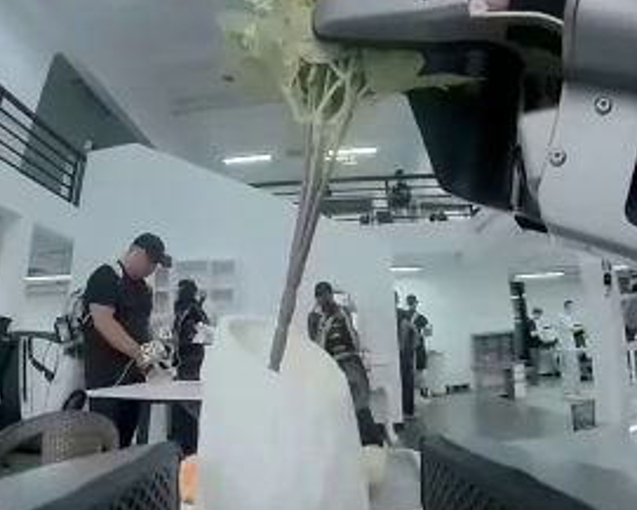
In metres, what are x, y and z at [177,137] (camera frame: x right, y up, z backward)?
(-2.425, 2.065, -5.759)

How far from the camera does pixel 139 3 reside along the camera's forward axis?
3525 mm

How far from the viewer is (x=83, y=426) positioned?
1010 millimetres

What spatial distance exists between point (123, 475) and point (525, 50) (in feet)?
0.552

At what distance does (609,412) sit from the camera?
2.352 meters

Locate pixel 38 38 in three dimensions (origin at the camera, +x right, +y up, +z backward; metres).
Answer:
(-3.130, 2.516, -3.042)

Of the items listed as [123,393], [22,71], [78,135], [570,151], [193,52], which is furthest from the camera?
[193,52]

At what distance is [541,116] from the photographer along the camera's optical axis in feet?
0.323

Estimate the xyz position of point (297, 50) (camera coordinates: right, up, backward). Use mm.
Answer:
(-9, 96, -153)

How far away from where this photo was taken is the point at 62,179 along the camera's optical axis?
3.489 meters

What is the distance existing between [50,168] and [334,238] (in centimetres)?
326.4

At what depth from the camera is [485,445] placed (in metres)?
0.076

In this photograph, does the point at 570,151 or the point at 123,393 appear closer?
the point at 570,151

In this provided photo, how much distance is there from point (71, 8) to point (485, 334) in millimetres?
6868

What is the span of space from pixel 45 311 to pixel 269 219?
2.867 m

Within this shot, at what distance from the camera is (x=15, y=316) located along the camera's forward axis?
2.610 m

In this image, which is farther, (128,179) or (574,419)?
(128,179)

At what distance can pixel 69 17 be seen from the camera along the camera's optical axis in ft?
10.593

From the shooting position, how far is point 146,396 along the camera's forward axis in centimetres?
126.2

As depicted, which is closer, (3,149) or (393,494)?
(393,494)

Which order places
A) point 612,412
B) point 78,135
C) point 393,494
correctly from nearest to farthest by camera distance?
point 393,494 < point 612,412 < point 78,135

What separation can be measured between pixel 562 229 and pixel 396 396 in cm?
343.0

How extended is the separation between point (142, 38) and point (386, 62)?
17.475 ft
